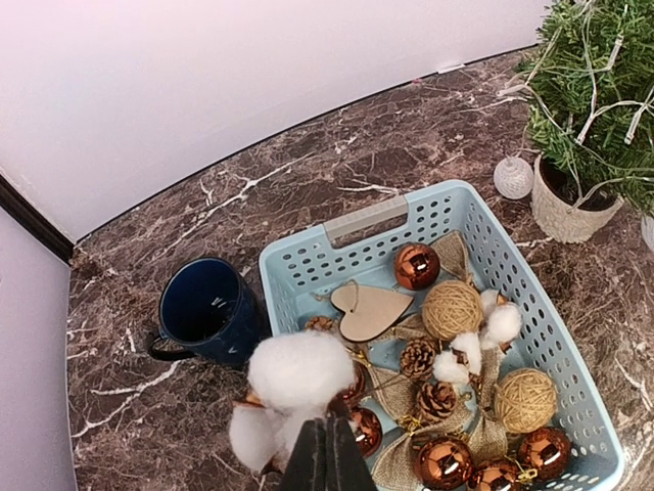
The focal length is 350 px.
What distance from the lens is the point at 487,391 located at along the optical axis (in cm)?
25.6

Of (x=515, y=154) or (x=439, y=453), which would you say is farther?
(x=515, y=154)

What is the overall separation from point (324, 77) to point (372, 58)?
0.305 feet

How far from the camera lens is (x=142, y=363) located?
0.370 m

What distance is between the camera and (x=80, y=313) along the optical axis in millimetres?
441

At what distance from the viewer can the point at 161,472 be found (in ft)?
0.954

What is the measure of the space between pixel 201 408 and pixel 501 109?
1.914 ft

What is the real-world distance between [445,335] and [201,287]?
0.237 meters

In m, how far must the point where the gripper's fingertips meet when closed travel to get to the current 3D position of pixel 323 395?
0.012

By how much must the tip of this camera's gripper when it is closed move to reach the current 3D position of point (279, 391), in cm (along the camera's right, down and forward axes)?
(-1.4, -1.2, 0.4)

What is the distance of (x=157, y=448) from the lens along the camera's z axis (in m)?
0.307

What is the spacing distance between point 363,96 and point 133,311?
517mm

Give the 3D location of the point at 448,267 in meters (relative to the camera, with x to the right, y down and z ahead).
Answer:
(0.131, 0.021, 0.337)

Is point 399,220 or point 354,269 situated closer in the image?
point 354,269

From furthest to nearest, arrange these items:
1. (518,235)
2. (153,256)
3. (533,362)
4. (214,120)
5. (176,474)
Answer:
1. (214,120)
2. (153,256)
3. (518,235)
4. (176,474)
5. (533,362)

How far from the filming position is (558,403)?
0.223 meters

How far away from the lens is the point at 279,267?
0.327 meters

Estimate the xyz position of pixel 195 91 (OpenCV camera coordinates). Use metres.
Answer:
(-0.188, -0.237, 0.480)

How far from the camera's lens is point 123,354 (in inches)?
15.10

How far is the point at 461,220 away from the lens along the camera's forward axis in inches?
13.34

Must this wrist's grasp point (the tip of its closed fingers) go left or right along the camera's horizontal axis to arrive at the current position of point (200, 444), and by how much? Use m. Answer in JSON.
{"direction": "left", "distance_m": 0.121}

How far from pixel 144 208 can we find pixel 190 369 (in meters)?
0.308

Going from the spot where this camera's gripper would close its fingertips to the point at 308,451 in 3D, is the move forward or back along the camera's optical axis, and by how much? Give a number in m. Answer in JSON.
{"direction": "back", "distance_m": 0.020}

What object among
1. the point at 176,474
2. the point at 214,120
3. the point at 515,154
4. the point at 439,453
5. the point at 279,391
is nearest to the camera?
the point at 279,391

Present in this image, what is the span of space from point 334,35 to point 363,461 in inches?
22.50

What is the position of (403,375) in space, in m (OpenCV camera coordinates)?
(0.075, 0.113, 0.288)

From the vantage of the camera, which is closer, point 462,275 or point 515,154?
point 462,275
